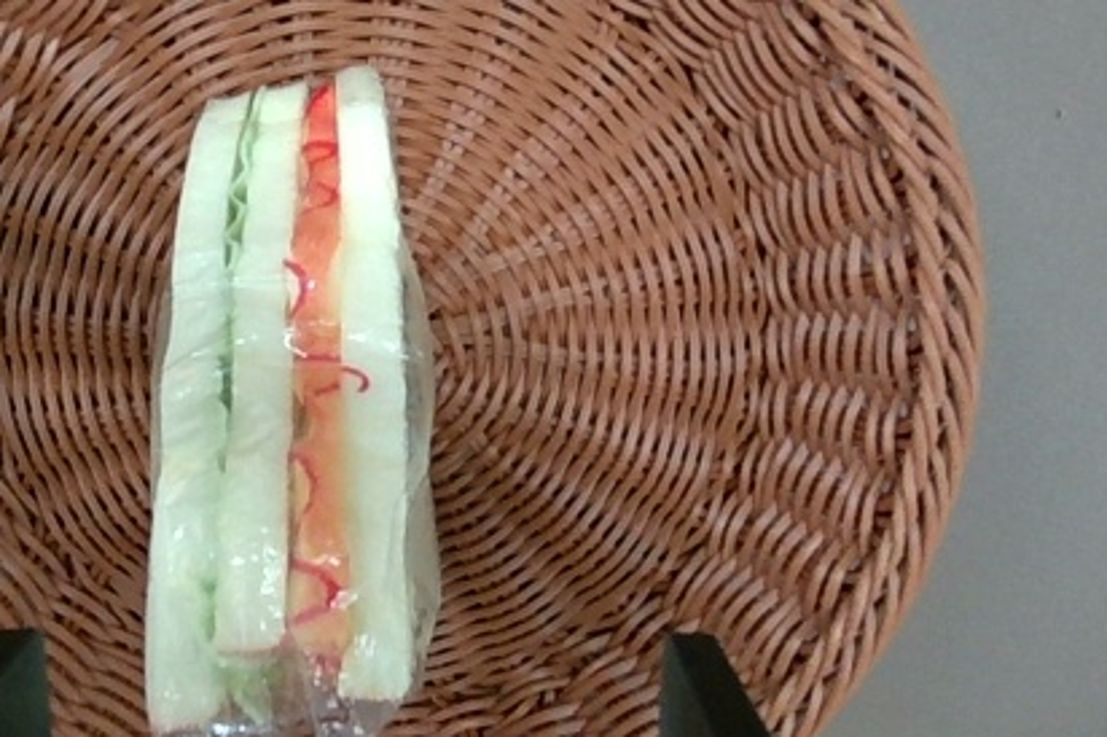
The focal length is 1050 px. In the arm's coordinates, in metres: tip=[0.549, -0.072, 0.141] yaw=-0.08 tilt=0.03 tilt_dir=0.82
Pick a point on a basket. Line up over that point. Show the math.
Basket: at (686, 186)
Going straight down, the gripper lands at: (369, 587)
Gap right in the picture ≈ 0.082 m
Gap up in the picture ≈ 0.069 m
Picture right, in the arm's axes = (cos(yaw), sin(yaw)) = (cos(-0.08), sin(-0.08)) = (0.997, -0.080)
Picture up, in the arm's axes = (-sin(yaw), cos(yaw)) = (0.080, 0.997)
Move = gap right × picture right + gap up × picture up = 0.082 × (0.997, -0.080) + 0.069 × (0.080, 0.997) = (0.087, 0.062) m
Goal = tip + move = (0.549, -0.072) + (0.087, 0.062) = (0.636, -0.010) m
Length of the move = √(0.087² + 0.062²) = 0.107 m
Lined up before moving (within 0.02 m)? 0.107 ≥ 0.02, so no
